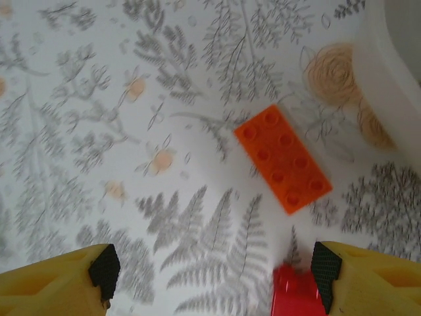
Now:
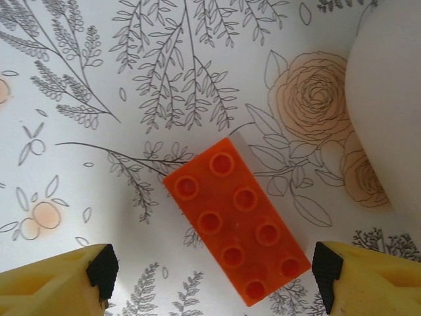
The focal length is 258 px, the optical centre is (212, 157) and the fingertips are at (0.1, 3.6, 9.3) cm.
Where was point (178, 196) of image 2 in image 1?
[244, 139]
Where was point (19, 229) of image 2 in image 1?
[147, 169]
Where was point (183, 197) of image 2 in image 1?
[248, 140]
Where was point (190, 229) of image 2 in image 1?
[252, 166]
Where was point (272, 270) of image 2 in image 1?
[305, 187]
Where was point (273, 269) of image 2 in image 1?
[305, 187]
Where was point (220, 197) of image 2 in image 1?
[270, 140]
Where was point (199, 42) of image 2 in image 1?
[256, 47]
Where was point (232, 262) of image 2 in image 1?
[277, 181]
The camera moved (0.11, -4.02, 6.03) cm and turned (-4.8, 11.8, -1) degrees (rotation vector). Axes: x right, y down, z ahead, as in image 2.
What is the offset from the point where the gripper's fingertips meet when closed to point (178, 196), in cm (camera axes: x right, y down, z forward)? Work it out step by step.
Match in image 1: (244, 139)
Lens distortion: small
Without the rotation = (244, 139) rotated by (4.8, -11.8, 1) degrees = (191, 117)
Disparity in y = 117 − 196 = -79 px
Pixels from centre = 117 − 157 = -40 px
Depth = (focal length × move down − pixels from centre × move ahead) / disparity = (258 × (-4.02) − (-40) × 6.03) / (-79) = (-1037.16 − (-241.2)) / (-79) = -795.96 / (-79) = 10.1 cm
Right of the camera = (x − centre x) × depth / focal length = (178 − 212) × 10.1 / 258 = -1.3 cm
Down from the camera = (y − centre y) × depth / focal length = (196 − 157) × 10.1 / 258 = 1.5 cm
From the fingertips = (right, down, depth) − fingertips = (-1.3, 1.5, 10.1) − (0.1, 3.6, 9.3) = (-1.4, -2.1, 0.8) cm
Between the fingers? no
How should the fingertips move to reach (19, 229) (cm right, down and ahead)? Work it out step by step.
Match in image 1: (147, 169)
Lens distortion: small
Without the rotation = (147, 169) rotated by (4.8, -11.8, 1) degrees = (86, 146)
Disparity in y = 146 − 229 = -83 px
Pixels from centre = 146 − 157 = -11 px
Depth = (focal length × move down − pixels from centre × move ahead) / disparity = (258 × (-4.02) − (-11) × 6.03) / (-83) = (-1037.16 − (-66.33)) / (-83) = -970.83 / (-83) = 11.7 cm
Right of the camera ≈ -8.9 cm
Down from the camera ≈ 3.3 cm
From the fingertips = (right, down, depth) − fingertips = (-8.9, 3.3, 11.7) − (0.1, 3.6, 9.3) = (-9.0, -0.3, 2.4) cm
Between the fingers? no
